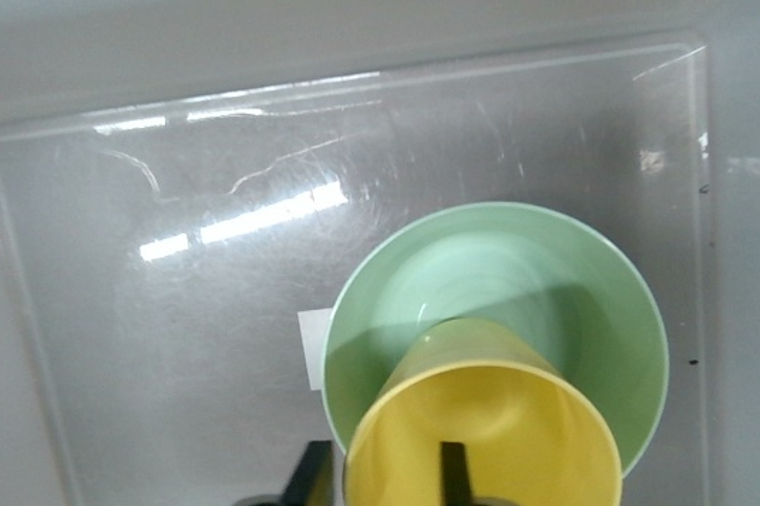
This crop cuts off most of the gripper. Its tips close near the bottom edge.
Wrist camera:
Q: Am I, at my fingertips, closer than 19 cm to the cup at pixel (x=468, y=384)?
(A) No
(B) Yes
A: (B)
